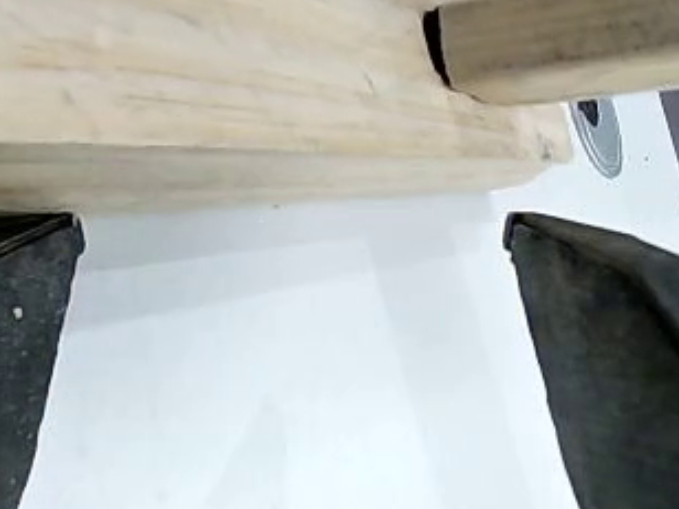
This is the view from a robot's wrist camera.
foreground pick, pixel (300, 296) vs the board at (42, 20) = The board at (42, 20).
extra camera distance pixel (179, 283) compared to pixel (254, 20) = 31 millimetres.
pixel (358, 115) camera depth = 106 millimetres.
